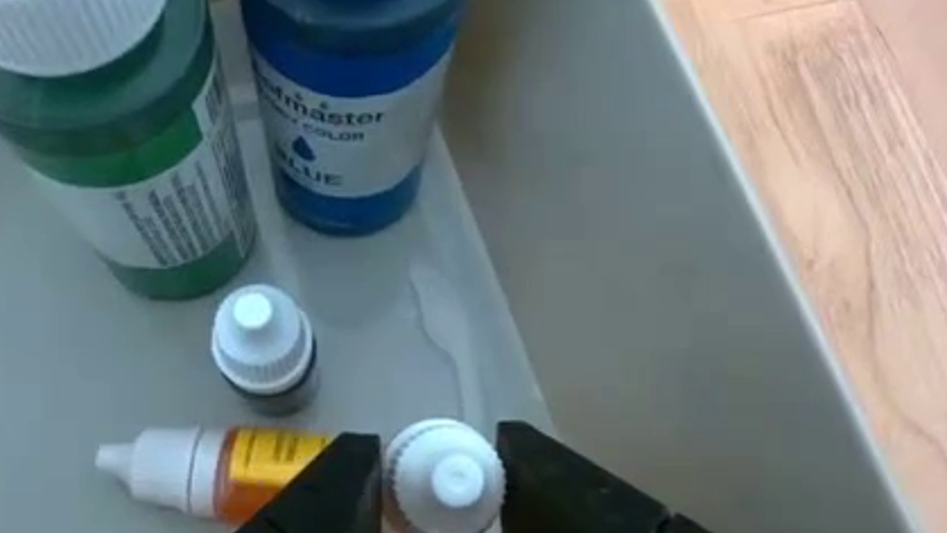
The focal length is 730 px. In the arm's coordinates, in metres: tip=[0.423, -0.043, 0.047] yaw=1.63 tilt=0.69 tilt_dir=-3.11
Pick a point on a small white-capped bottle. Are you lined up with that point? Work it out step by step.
Small white-capped bottle: at (441, 479)
Spot straight below the gripper: (441, 447)
Gap right in the image ≈ -0.002 m
Gap up in the image ≈ -0.007 m
Image right, in the arm's axes = (cos(yaw), sin(yaw)) = (cos(1.63), sin(1.63)) = (-0.059, 0.998)
Image up, in the arm's axes = (-sin(yaw), cos(yaw)) = (-0.998, -0.059)
Move = gap right · image right + gap up · image up = -0.002 · (-0.059, 0.998) + (-0.007) · (-0.998, -0.059) = (0.007, -0.002) m
New position = tip + move = (0.423, -0.043) + (0.007, -0.002) = (0.430, -0.045) m
Length of the move = √(0.007² + (-0.002)²) = 0.007 m
Lined up (within 0.02 m)? 0.007 < 0.02, so yes
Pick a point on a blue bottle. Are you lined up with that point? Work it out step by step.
Blue bottle: at (349, 50)
Spot straight below the gripper: (441, 447)
Gap right in the image ≈ -0.015 m
Gap up in the image ≈ 0.050 m
Image right, in the arm's axes = (cos(yaw), sin(yaw)) = (cos(1.63), sin(1.63)) = (-0.059, 0.998)
Image up, in the arm's axes = (-sin(yaw), cos(yaw)) = (-0.998, -0.059)
Move = gap right · image right + gap up · image up = -0.015 · (-0.059, 0.998) + 0.050 · (-0.998, -0.059) = (-0.049, -0.018) m
New position = tip + move = (0.423, -0.043) + (-0.049, -0.018) = (0.374, -0.061) m
Length of the move = √((-0.049)² + (-0.018)²) = 0.052 m
Lined up (within 0.02 m)? 0.052 ≥ 0.02, so no
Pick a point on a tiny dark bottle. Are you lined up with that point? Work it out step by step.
Tiny dark bottle: at (261, 344)
Spot straight below the gripper: (441, 447)
Gap right in the image ≈ -0.029 m
Gap up in the image ≈ 0.017 m
Image right, in the arm's axes = (cos(yaw), sin(yaw)) = (cos(1.63), sin(1.63)) = (-0.059, 0.998)
Image up, in the arm's axes = (-sin(yaw), cos(yaw)) = (-0.998, -0.059)
Move = gap right · image right + gap up · image up = -0.029 · (-0.059, 0.998) + 0.017 · (-0.998, -0.059) = (-0.015, -0.030) m
New position = tip + move = (0.423, -0.043) + (-0.015, -0.030) = (0.408, -0.073) m
Length of the move = √((-0.015)² + (-0.030)²) = 0.034 m
Lined up (within 0.02 m)? 0.034 ≥ 0.02, so no
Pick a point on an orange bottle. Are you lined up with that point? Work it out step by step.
Orange bottle: at (209, 470)
Spot straight below the gripper: (441, 447)
Gap right in the image ≈ -0.041 m
Gap up in the image ≈ 0.000 m
Image right, in the arm's axes = (cos(yaw), sin(yaw)) = (cos(1.63), sin(1.63)) = (-0.059, 0.998)
Image up, in the arm's axes = (-sin(yaw), cos(yaw)) = (-0.998, -0.059)
Move = gap right · image right + gap up · image up = -0.041 · (-0.059, 0.998) + 0.000 · (-0.998, -0.059) = (0.002, -0.041) m
New position = tip + move = (0.423, -0.043) + (0.002, -0.041) = (0.425, -0.084) m
Length of the move = √(0.002² + (-0.041)²) = 0.041 m
Lined up (within 0.02 m)? 0.041 ≥ 0.02, so no
